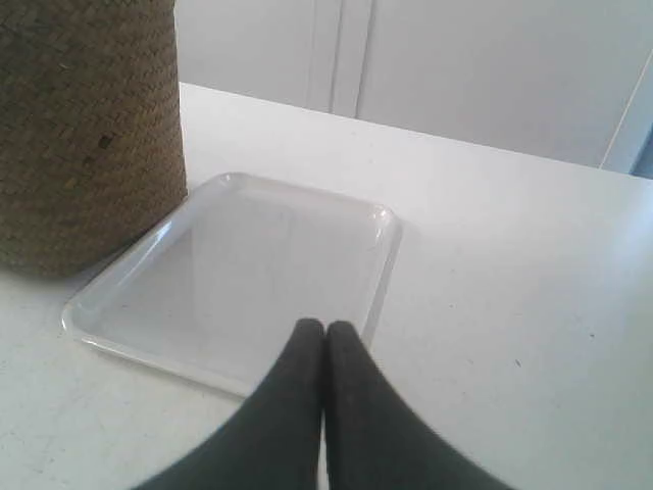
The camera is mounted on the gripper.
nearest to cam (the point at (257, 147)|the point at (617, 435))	the point at (617, 435)
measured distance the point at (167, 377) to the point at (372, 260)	19.8 cm
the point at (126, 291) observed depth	37.4 cm
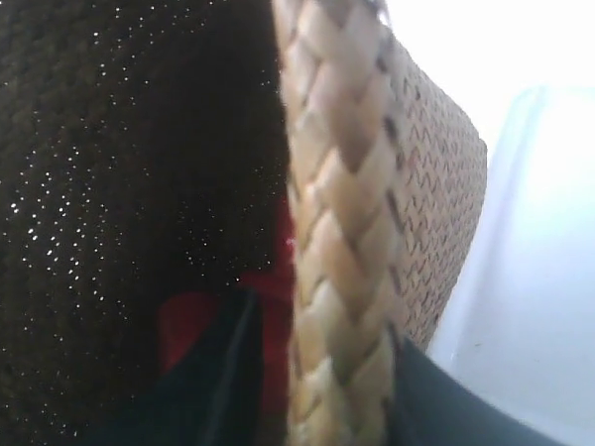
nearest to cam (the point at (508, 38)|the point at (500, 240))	the point at (500, 240)
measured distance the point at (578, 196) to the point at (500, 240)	6.2 cm
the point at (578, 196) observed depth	35.0 cm
